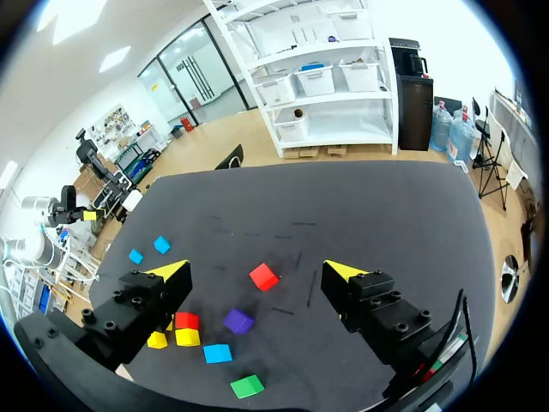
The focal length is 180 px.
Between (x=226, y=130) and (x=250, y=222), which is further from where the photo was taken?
(x=226, y=130)

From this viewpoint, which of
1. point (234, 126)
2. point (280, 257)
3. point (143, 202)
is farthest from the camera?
point (234, 126)

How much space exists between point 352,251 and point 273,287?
0.449ft

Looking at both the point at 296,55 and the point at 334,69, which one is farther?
the point at 334,69

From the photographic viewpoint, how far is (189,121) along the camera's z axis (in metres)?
4.03

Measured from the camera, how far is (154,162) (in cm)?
387.6

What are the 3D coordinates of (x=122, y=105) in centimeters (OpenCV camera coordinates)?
(-348.6, -234.8, 299.4)

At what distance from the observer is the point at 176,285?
0.296 feet

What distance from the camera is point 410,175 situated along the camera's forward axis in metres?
0.28

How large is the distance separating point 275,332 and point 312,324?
55 millimetres

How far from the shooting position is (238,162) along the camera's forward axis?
43.88 inches

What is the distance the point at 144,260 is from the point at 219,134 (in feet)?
10.36

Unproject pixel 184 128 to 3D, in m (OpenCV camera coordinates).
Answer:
(-2.059, -1.885, 4.191)

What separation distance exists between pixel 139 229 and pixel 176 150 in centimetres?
367.2

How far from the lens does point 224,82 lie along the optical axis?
309.2cm

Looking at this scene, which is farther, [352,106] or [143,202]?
[352,106]

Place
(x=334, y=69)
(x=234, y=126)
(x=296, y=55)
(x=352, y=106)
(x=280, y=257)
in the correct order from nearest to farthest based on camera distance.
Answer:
(x=280, y=257) → (x=296, y=55) → (x=334, y=69) → (x=352, y=106) → (x=234, y=126)

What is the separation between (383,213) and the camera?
0.27 meters

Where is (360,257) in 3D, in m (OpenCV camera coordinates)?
(0.149, 0.087, 0.239)

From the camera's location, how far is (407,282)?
6.97 inches

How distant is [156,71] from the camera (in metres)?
2.97

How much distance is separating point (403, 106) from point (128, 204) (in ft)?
10.57

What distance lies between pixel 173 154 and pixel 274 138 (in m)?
2.85
